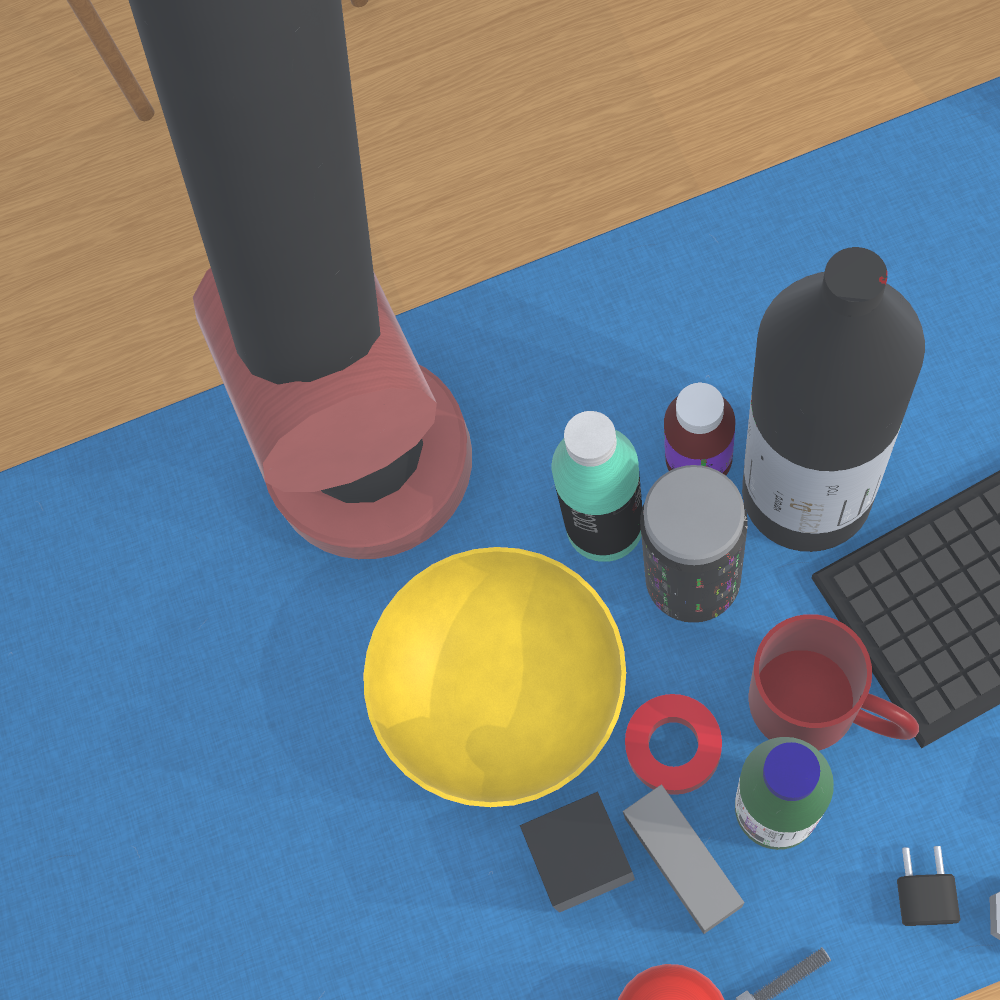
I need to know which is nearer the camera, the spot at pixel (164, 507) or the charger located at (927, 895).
The charger located at (927, 895)
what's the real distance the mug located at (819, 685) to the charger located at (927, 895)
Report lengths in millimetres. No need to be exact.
145 mm
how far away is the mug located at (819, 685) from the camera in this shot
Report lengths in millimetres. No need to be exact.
963 mm
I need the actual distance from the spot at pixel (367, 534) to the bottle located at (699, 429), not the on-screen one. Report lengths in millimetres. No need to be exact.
234 mm
